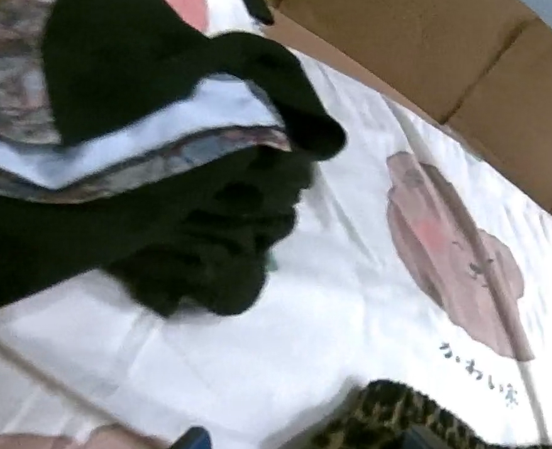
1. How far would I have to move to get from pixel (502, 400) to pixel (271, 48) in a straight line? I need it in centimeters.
about 32.2 cm
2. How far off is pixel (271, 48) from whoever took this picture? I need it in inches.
about 12.2 in
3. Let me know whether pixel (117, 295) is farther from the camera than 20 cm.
yep
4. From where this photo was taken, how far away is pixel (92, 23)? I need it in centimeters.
about 24.9 cm
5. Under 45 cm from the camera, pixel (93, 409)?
yep
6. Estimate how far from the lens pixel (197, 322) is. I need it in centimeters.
about 26.4 cm
